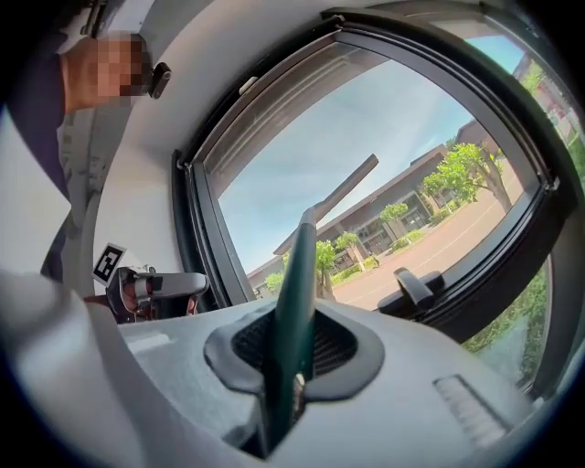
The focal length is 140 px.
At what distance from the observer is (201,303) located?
0.30 metres

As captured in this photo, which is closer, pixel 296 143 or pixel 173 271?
pixel 173 271

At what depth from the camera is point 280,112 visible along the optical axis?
402 mm

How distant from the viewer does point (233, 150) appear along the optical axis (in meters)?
0.48

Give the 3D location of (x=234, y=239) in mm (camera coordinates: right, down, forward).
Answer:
(-207, 31, 462)

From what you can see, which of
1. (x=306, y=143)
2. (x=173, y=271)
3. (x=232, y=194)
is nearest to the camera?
(x=173, y=271)

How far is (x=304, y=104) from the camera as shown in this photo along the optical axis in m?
0.37

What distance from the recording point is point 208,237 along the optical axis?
370 mm

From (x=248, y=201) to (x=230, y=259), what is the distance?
200 millimetres

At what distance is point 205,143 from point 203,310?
54.7 centimetres

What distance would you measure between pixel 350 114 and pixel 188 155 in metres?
0.59

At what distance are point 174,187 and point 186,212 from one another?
0.408ft

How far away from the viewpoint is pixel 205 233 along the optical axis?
0.37 metres

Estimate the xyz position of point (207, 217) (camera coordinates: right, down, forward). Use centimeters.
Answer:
(-27.7, -4.5, 40.6)

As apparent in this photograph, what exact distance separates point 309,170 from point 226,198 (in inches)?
12.98

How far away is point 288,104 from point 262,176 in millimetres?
281

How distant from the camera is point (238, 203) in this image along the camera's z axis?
0.48 meters

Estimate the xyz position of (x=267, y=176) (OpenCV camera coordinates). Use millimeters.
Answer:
(-87, -177, 434)

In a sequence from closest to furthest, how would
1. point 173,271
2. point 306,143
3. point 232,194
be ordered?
point 173,271
point 306,143
point 232,194

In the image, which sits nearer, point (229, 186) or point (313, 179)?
point (313, 179)

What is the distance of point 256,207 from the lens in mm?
447

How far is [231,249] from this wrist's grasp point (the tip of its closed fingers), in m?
0.37

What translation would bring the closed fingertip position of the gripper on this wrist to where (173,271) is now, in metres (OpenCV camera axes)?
(-0.322, 0.056, 0.194)

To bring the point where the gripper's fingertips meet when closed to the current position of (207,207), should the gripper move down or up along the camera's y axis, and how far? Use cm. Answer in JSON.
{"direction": "up", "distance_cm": 13.4}

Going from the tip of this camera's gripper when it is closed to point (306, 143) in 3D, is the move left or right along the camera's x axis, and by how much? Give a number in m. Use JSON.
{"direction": "right", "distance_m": 0.046}

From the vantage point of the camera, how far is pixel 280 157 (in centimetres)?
41.4

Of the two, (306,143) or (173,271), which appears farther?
(306,143)
